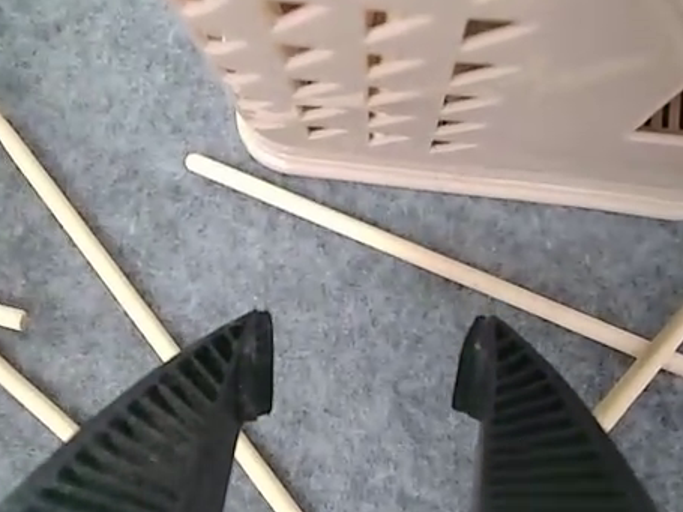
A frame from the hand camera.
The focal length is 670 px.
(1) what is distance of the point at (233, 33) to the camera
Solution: approximately 117 millimetres
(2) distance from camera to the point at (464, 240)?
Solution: approximately 195 millimetres
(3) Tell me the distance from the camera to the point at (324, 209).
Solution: approximately 196 millimetres
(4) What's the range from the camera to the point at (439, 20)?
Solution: approximately 100 millimetres
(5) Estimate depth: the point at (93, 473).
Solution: approximately 88 millimetres
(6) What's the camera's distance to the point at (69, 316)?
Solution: approximately 198 millimetres
